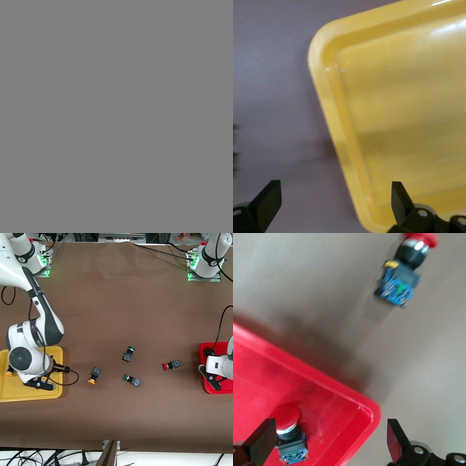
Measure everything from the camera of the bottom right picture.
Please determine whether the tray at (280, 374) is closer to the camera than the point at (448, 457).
No
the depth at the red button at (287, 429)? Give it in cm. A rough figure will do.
23 centimeters
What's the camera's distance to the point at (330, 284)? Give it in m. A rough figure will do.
0.21 meters
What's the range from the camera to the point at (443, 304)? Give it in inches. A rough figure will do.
10 inches
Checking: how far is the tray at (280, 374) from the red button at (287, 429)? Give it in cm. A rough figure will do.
7 centimeters
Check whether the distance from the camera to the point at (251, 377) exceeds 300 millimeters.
No
